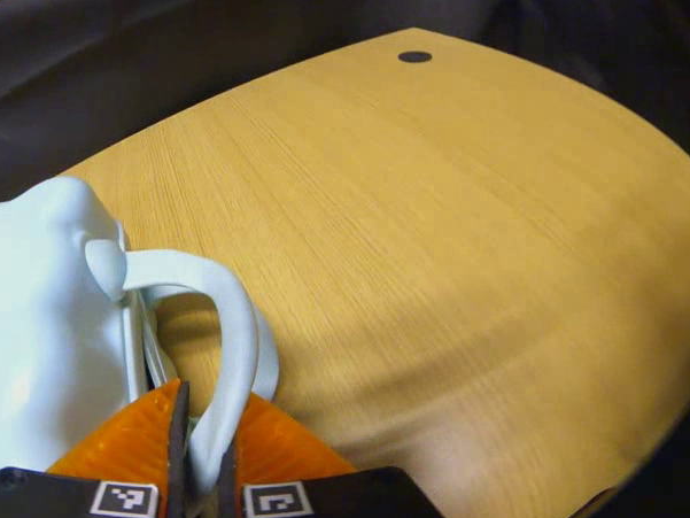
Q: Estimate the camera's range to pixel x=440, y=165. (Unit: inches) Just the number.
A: 13.4
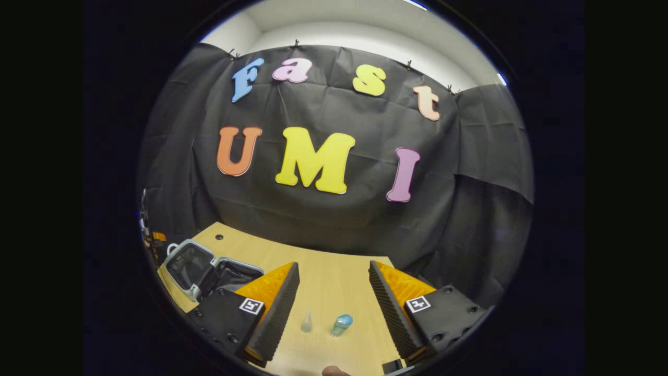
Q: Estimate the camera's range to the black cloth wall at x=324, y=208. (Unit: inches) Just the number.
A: 31.3
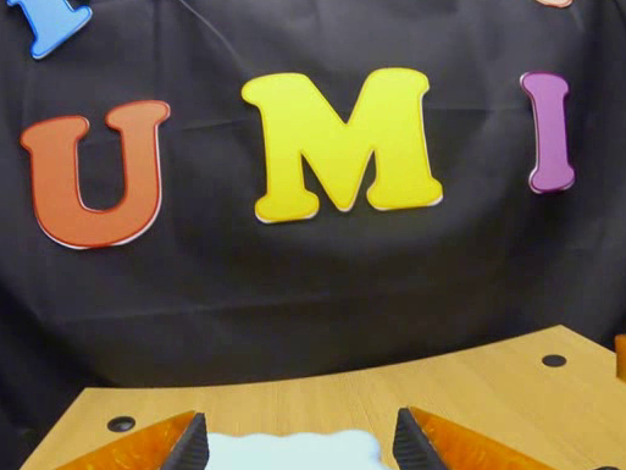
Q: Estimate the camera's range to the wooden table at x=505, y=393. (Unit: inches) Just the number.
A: 21.9
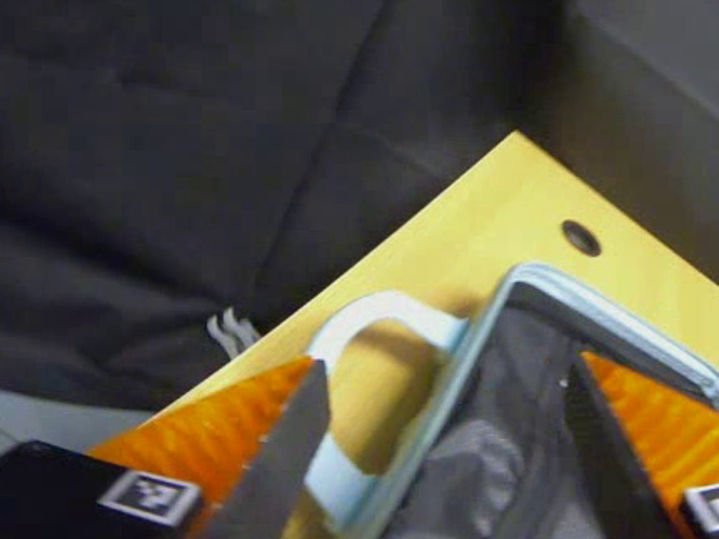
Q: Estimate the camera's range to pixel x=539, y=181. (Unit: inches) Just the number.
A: 20.7
